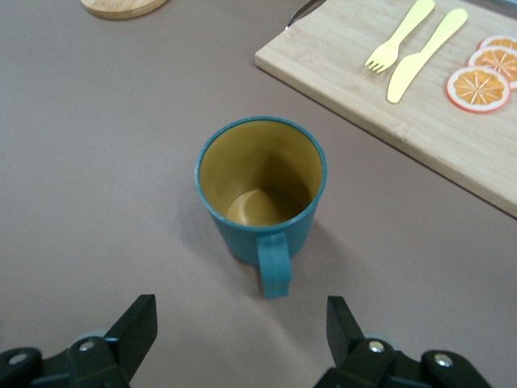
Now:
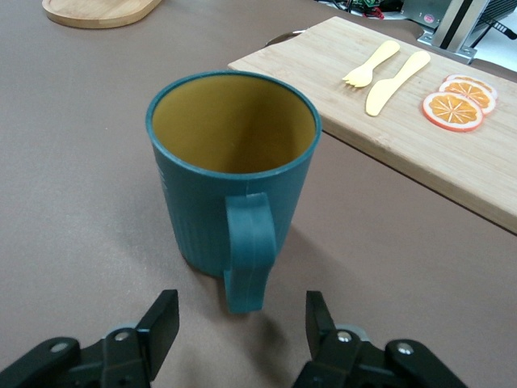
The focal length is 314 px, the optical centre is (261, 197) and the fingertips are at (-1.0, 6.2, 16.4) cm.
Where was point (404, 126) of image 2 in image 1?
[424, 112]
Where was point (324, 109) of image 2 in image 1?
[346, 100]
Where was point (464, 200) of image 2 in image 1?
[472, 187]
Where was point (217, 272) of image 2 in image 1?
[255, 263]
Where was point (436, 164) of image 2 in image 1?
[449, 154]
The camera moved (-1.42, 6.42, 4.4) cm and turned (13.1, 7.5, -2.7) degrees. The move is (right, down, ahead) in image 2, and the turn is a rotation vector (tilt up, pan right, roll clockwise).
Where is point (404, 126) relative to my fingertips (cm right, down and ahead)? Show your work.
Same point in image 1: (424, 112)
Lens distortion: small
Corrected for the turn = (424, 112) rotated by (-13.1, -7.5, 2.7) degrees = (373, 195)
Shift in y = 195 - 126 = 69 px
Pixels from centre = 195 - 197 = -2 px
Depth = (focal length * move down - pixels from centre * move ahead) / shift = (314 * 6.42 - (-2) * 4.4) / 69 = (2015.88 - (-8.8)) / 69 = 2024.68 / 69 = 29.3 cm
Right of the camera = (x - centre x) * depth / focal length = (404 - 261) * 29.3 / 314 = 13.3 cm
Down from the camera = (y - centre y) * depth / focal length = (126 - 197) * 29.3 / 314 = -6.6 cm
From the fingertips = (right, down, depth) - fingertips = (13.3, -6.6, 29.3) - (-1.0, 6.2, 16.4) = (14.3, -12.8, 12.9) cm
Between the fingers? no
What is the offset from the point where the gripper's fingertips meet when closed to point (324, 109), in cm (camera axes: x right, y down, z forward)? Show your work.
Same point in image 1: (346, 100)
Lens distortion: small
Corrected for the turn = (346, 100) rotated by (-13.1, -7.5, 2.7) degrees = (303, 179)
Shift in y = 179 - 109 = 70 px
Pixels from centre = 179 - 197 = -18 px
Depth = (focal length * move down - pixels from centre * move ahead) / shift = (314 * 6.42 - (-18) * 4.4) / 70 = (2015.88 - (-79.2)) / 70 = 2095.08 / 70 = 29.9 cm
Right of the camera = (x - centre x) * depth / focal length = (324 - 261) * 29.9 / 314 = 6.0 cm
Down from the camera = (y - centre y) * depth / focal length = (109 - 197) * 29.9 / 314 = -8.4 cm
From the fingertips = (right, down, depth) - fingertips = (6.0, -8.4, 29.9) - (-1.0, 6.2, 16.4) = (7.0, -14.6, 13.5) cm
Between the fingers? no
